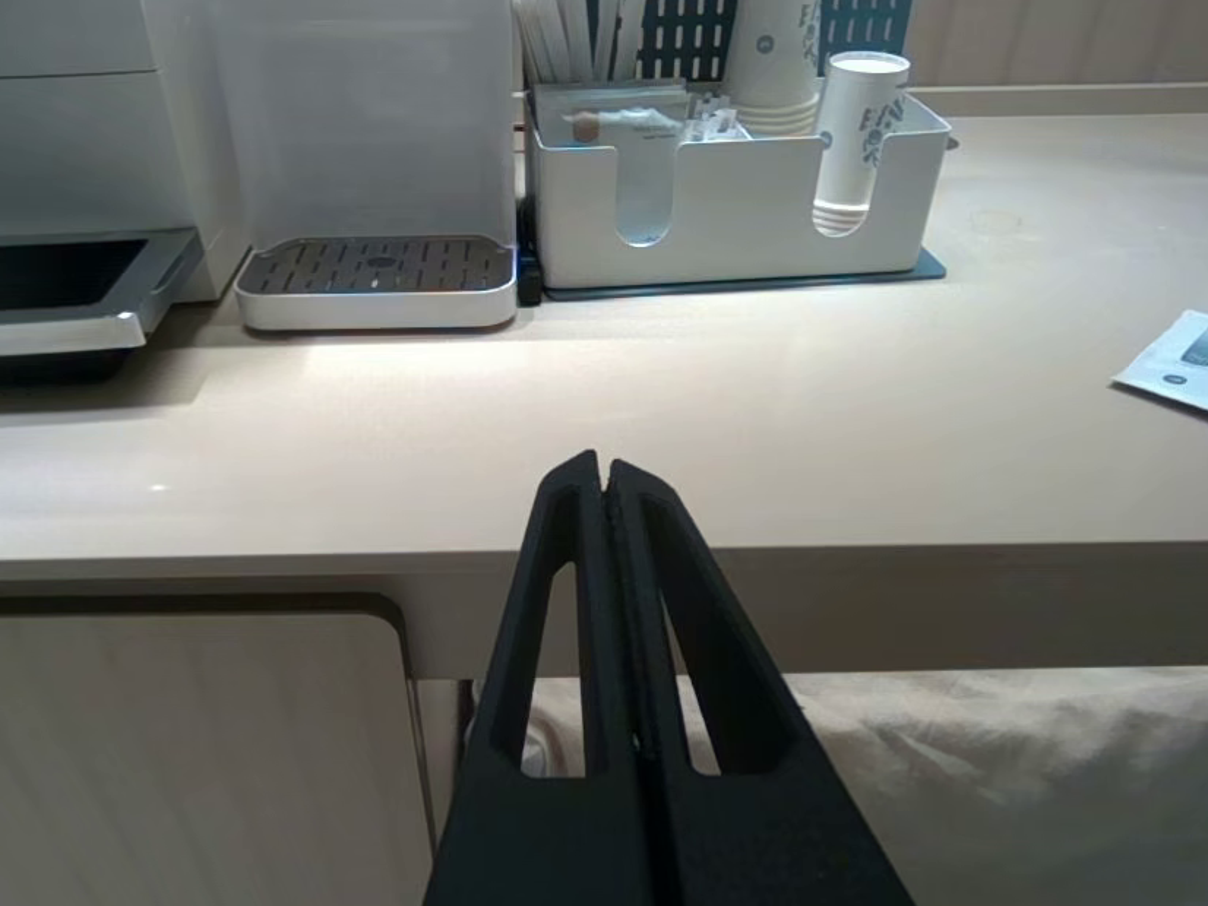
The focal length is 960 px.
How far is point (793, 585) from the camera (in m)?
0.483
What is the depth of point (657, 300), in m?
0.676
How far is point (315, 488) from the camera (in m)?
0.510
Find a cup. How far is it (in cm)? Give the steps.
Pixel: (867, 75)
Edge pixels: (818, 125), (888, 133)
Span in pixels = sqrt((888 - 818)^2 + (133 - 125)^2) = 70 px
Actual span ≈ 4.6 cm
Depth = focal length * actual span / span in pixels = 960 * 4.6 / 70 = 63.1 cm
